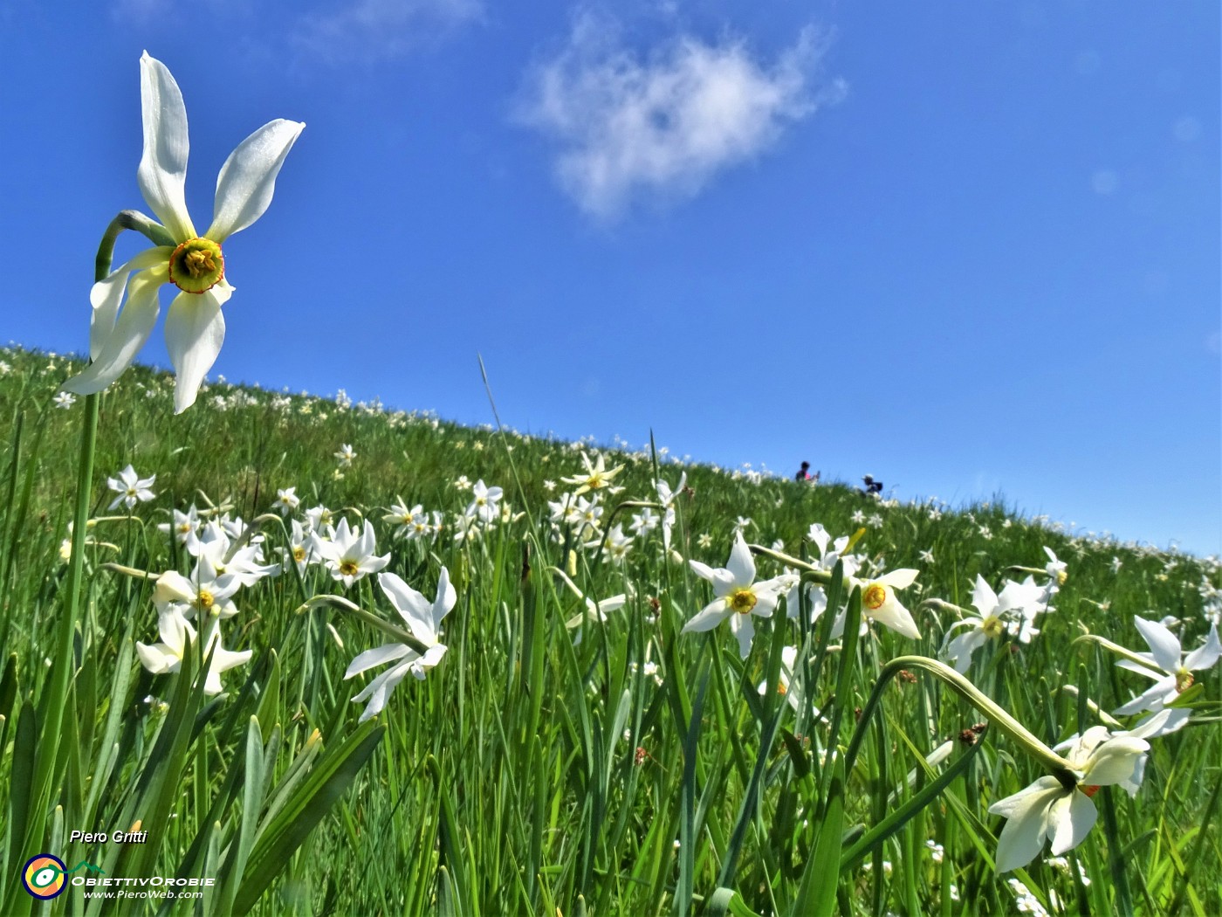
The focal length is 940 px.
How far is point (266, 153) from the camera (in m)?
0.168
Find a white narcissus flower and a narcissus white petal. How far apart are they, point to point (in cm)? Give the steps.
White narcissus flower: at (186, 247), depth ≈ 16.6 cm
Narcissus white petal: at (165, 147), depth ≈ 16.2 cm
Offset in the image plane ≈ 1.7 cm
Depth offset = 16.6 - 16.2 = 0.4 cm
Total distance = √(offset in the image plane² + depth offset²) = √(1.7² + 0.4²) = 1.7 cm
